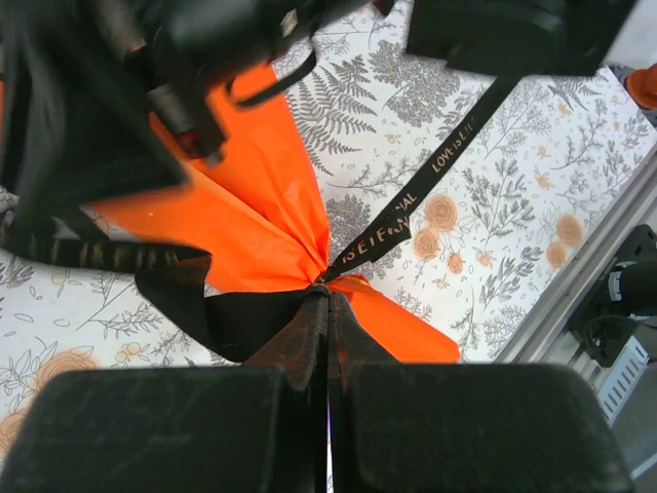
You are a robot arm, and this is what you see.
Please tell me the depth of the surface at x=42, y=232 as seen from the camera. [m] 0.180 m
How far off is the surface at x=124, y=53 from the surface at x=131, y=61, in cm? 0.3 cm
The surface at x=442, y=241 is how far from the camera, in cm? 42.1 cm
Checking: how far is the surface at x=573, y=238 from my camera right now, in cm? 48.2 cm
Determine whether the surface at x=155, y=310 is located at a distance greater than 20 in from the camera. No
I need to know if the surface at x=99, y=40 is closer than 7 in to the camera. Yes
